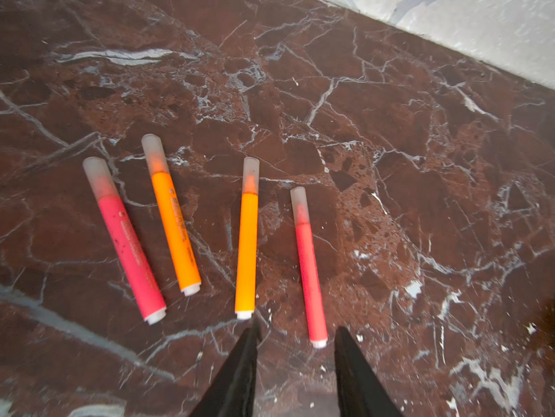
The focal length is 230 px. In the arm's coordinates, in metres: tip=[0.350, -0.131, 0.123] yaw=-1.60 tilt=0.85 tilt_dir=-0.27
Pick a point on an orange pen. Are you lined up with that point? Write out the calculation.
Orange pen: at (187, 271)
Where the gripper would land if it went straight down: (258, 320)
Gap right in the image ≈ -0.058 m
Gap up in the image ≈ 0.035 m
Image right, in the arm's axes = (cos(yaw), sin(yaw)) = (cos(-1.60), sin(-1.60)) = (-0.029, -1.000)
Image up, in the arm's axes = (-sin(yaw), cos(yaw)) = (1.000, -0.029)
Move = gap right × image right + gap up × image up = -0.058 × (-0.029, -1.000) + 0.035 × (1.000, -0.029) = (0.037, 0.057) m
Target = tip + move = (0.350, -0.131) + (0.037, 0.057) = (0.387, -0.074) m
Length of the move = √(0.037² + 0.057²) = 0.068 m
Lined up (within 0.02 m)? 0.068 ≥ 0.02, so no
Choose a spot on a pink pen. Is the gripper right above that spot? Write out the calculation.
Pink pen: at (150, 300)
Where the gripper would land if it went straight down: (258, 320)
Gap right in the image ≈ -0.081 m
Gap up in the image ≈ 0.016 m
Image right, in the arm's axes = (cos(yaw), sin(yaw)) = (cos(-1.60), sin(-1.60)) = (-0.029, -1.000)
Image up, in the arm's axes = (-sin(yaw), cos(yaw)) = (1.000, -0.029)
Move = gap right × image right + gap up × image up = -0.081 × (-0.029, -1.000) + 0.016 × (1.000, -0.029) = (0.018, 0.081) m
Target = tip + move = (0.350, -0.131) + (0.018, 0.081) = (0.368, -0.050) m
Length of the move = √(0.018² + 0.081²) = 0.083 m
Lined up (within 0.02 m)? 0.083 ≥ 0.02, so no
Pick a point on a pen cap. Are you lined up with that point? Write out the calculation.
Pen cap: at (152, 145)
Where the gripper would land if it went straight down: (258, 320)
Gap right in the image ≈ -0.101 m
Gap up in the image ≈ 0.135 m
Image right, in the arm's axes = (cos(yaw), sin(yaw)) = (cos(-1.60), sin(-1.60)) = (-0.029, -1.000)
Image up, in the arm's axes = (-sin(yaw), cos(yaw)) = (1.000, -0.029)
Move = gap right × image right + gap up × image up = -0.101 × (-0.029, -1.000) + 0.135 × (1.000, -0.029) = (0.138, 0.097) m
Target = tip + move = (0.350, -0.131) + (0.138, 0.097) = (0.488, -0.034) m
Length of the move = √(0.138² + 0.097²) = 0.169 m
Lined up (within 0.02 m)? 0.169 ≥ 0.02, so no
